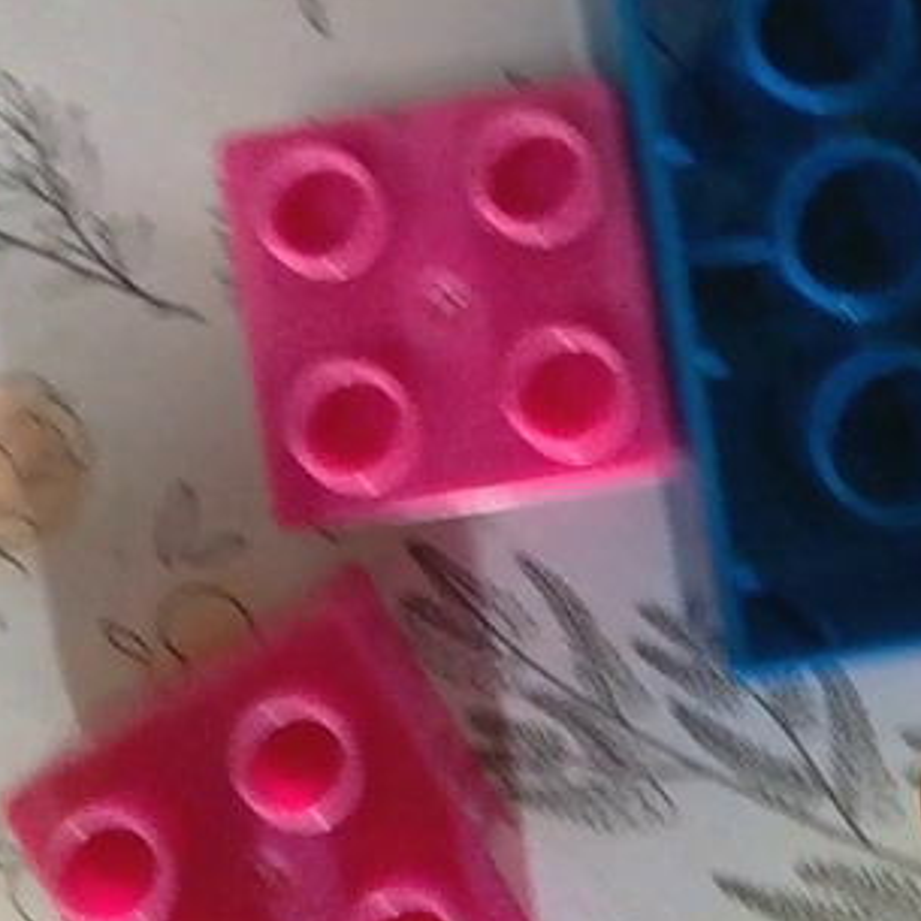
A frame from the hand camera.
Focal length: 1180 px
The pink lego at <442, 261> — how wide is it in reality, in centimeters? 3.0 centimeters, roughly.
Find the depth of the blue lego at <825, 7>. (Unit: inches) It's roughly 3.8 inches from the lens.
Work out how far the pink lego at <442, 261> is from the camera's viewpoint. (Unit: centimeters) Its depth is about 9.0 centimeters.
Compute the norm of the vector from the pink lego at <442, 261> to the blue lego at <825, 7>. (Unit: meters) Somewhere around 0.039 meters.
